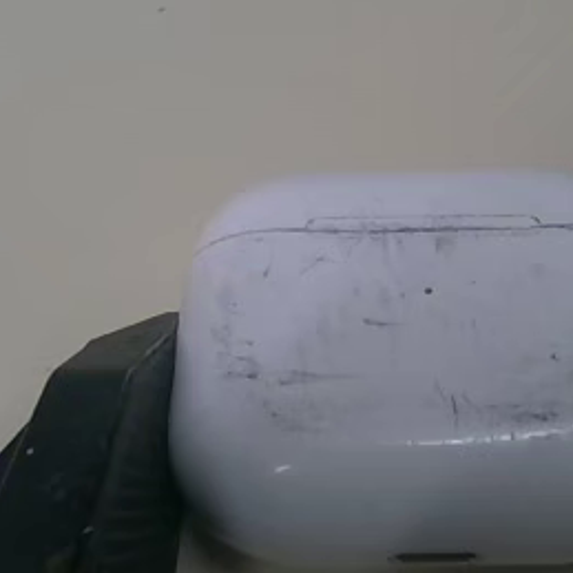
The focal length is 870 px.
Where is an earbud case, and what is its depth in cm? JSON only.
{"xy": [430, 374], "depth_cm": 7.9}
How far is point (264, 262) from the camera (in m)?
0.086
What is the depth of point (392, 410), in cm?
7.8
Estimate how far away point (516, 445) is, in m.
0.076
